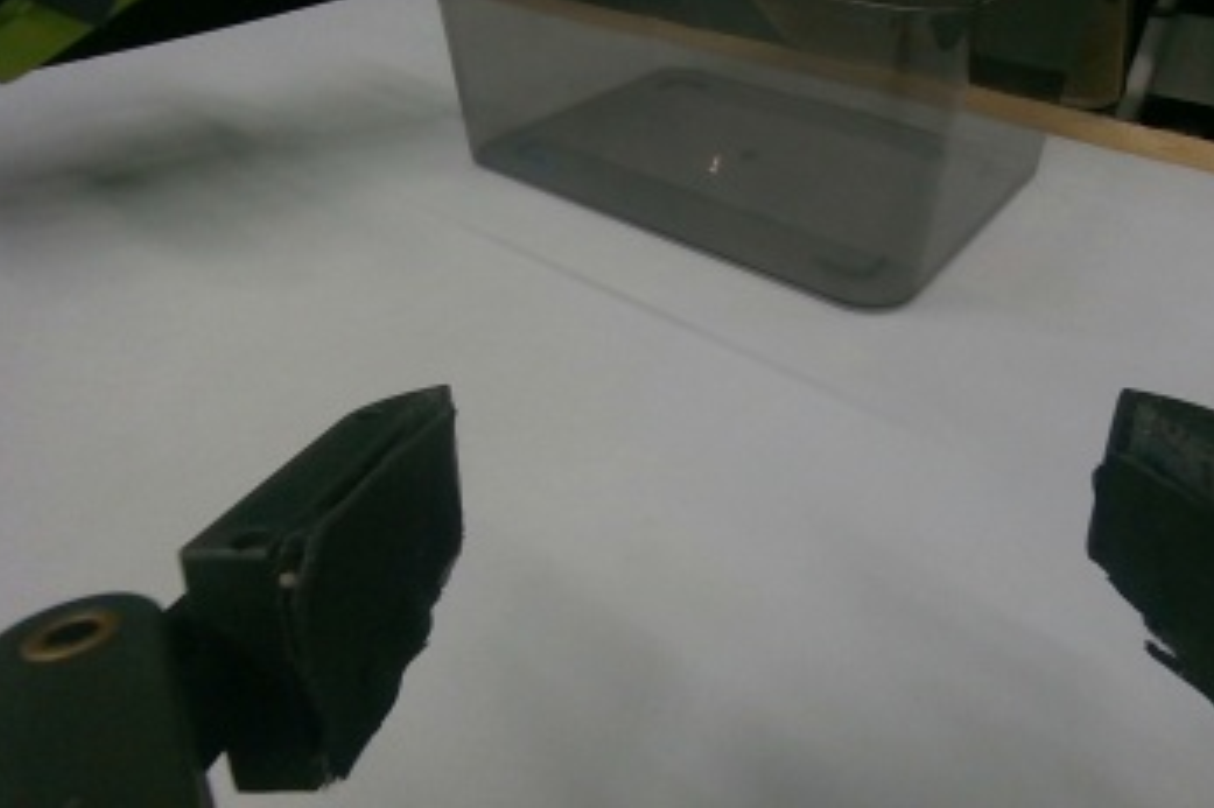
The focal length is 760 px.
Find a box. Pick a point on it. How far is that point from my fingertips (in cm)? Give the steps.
Where the fingertips would meet: at (758, 431), depth ~ 11.2 cm
Box: at (729, 106), depth ~ 25.0 cm
Forward = object depth - fingertip depth = 25.0 - 11.2 = 13.8 cm
Right of the fingertips ~ 0.1 cm
Down from the fingertips ~ -9.9 cm
Distance = sqrt(forward**2 + right**2 + down**2) = sqrt(13.8**2 + 0.1**2 + (-9.9)**2) = 17.0 cm
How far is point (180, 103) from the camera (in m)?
0.421
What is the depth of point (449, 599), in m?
0.179
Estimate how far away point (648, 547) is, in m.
0.190
